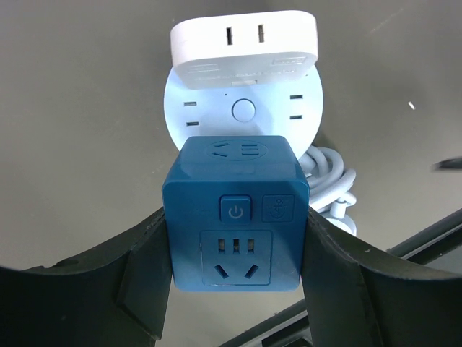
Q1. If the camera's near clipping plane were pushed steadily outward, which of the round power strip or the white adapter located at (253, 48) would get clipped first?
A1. the white adapter

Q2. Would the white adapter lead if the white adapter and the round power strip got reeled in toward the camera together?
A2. yes

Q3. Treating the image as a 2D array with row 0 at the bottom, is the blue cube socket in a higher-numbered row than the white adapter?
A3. no

